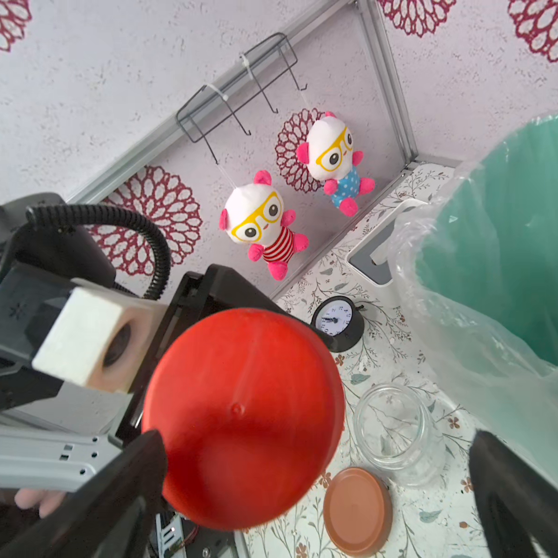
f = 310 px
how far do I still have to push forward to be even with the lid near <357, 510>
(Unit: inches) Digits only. 6.0
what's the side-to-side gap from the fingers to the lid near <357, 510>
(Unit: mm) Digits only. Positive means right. +45
